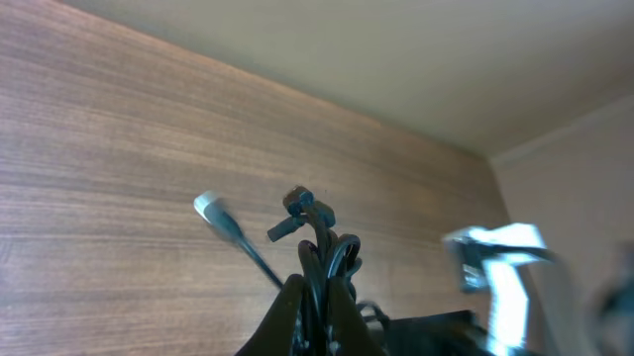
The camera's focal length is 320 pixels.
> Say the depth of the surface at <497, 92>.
61cm.
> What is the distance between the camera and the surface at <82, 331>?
27cm.
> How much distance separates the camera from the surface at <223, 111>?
44cm.
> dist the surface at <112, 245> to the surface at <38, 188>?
8cm.
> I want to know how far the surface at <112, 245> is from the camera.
30cm.
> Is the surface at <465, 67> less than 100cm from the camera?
Yes.
